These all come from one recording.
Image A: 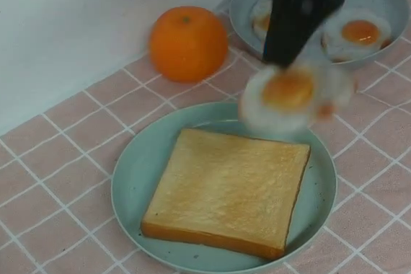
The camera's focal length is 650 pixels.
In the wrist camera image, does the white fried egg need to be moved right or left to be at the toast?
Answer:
left
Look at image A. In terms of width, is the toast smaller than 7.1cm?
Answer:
no
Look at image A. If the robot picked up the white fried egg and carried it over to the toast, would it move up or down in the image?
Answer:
down
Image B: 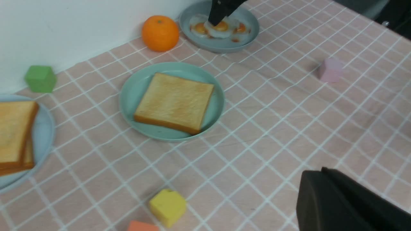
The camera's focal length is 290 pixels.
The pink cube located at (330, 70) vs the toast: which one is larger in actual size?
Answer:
the toast
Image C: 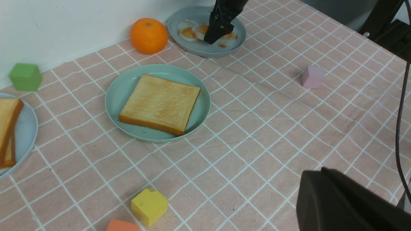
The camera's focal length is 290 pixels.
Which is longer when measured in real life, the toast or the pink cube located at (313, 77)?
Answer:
the toast
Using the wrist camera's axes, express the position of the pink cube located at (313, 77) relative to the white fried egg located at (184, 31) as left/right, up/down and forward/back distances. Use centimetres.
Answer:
28.6cm right; 12.1cm down; 6.8cm back
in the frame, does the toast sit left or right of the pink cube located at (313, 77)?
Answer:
left
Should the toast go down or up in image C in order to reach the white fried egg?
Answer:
up
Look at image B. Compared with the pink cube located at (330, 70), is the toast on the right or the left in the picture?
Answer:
left
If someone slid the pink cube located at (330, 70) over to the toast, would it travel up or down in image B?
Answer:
down
